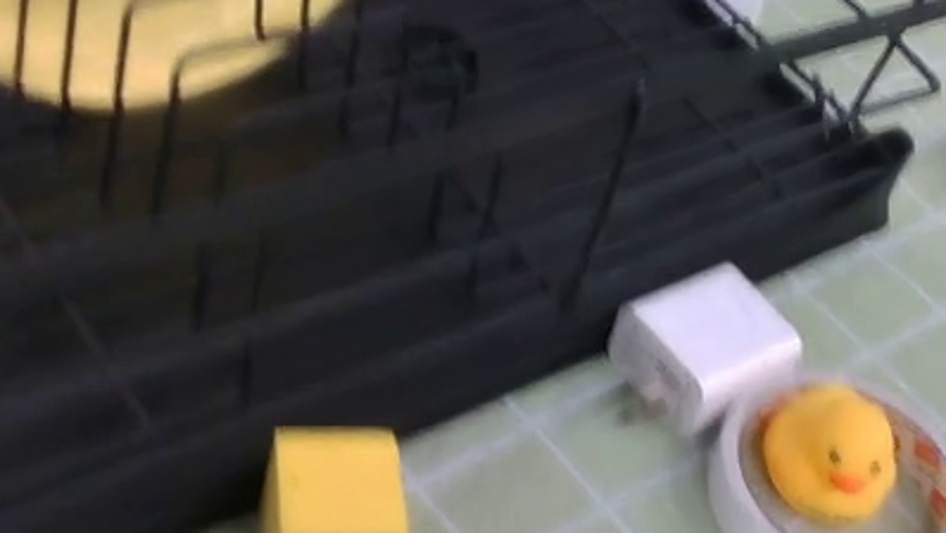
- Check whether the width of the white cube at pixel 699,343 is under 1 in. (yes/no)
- No.
